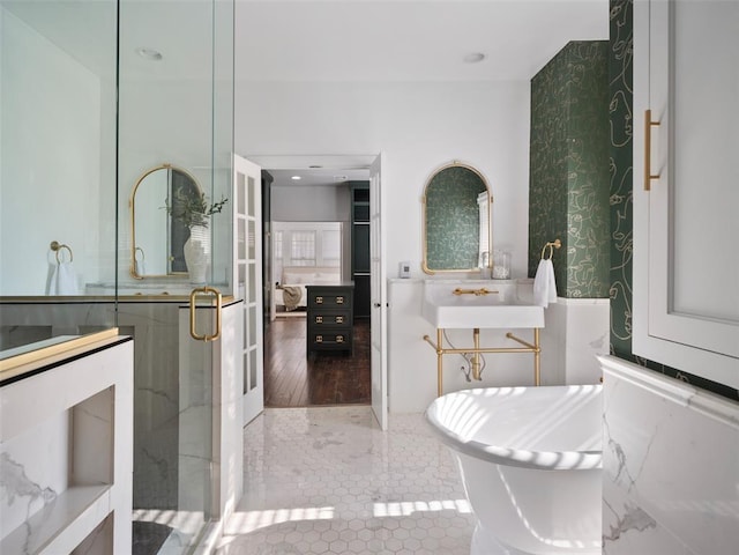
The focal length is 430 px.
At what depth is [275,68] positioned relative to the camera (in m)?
3.13

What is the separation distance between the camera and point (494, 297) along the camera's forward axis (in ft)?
10.7

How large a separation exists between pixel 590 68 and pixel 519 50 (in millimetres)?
482

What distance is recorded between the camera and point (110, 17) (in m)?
1.00

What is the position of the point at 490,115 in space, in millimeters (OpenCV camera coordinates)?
(937, -1260, 3355)

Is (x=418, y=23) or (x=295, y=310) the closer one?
(x=418, y=23)

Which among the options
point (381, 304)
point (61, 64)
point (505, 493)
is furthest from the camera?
point (381, 304)

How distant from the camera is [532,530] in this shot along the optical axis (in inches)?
60.6

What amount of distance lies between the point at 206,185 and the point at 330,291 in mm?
3542

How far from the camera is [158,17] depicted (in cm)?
133

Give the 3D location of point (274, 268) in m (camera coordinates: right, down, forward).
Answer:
(-1.85, -0.17, 8.38)

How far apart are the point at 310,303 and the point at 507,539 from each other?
154 inches

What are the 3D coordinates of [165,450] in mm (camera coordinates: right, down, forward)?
(-671, 568, 1422)

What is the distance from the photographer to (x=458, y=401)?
6.65 feet

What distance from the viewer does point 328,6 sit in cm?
238

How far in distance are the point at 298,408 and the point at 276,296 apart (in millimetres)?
5449

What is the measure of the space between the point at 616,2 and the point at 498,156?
88.1 inches

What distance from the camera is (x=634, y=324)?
3.46 feet

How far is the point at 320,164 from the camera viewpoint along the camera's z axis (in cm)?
337

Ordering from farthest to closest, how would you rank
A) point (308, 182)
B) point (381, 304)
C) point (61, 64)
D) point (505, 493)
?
1. point (308, 182)
2. point (381, 304)
3. point (505, 493)
4. point (61, 64)

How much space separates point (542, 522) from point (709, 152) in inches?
51.5

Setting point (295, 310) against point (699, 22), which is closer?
point (699, 22)
